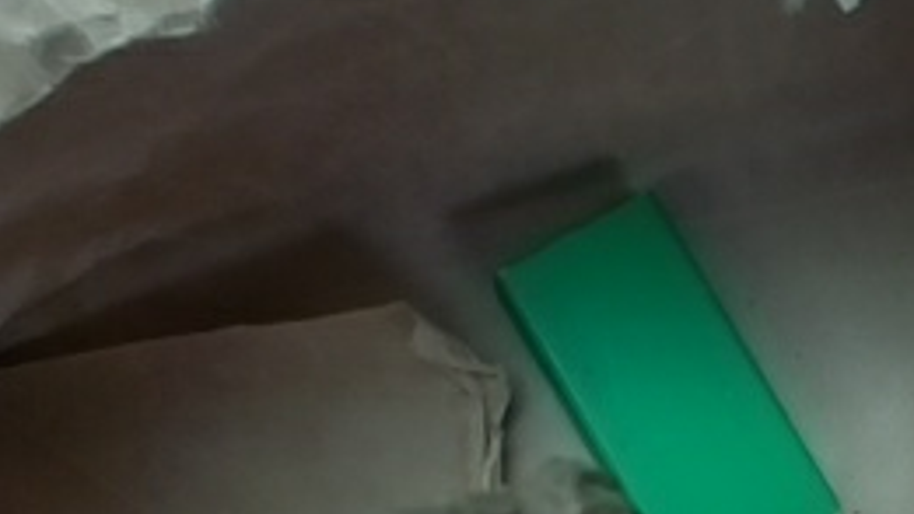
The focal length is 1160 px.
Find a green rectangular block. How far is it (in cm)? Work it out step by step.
Position in the image: (667, 393)
Edge pixels: (579, 432), (742, 337)
Size in the image = √((742 − 579)² + (432 − 337)²) = 189 px
Actual size ≈ 3.1 cm
Depth = focal length × actual size / size in the image = 1160 × 3.1 / 189 = 19.0 cm
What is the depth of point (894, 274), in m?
0.204
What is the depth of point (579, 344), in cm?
18.9
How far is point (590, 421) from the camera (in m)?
0.187
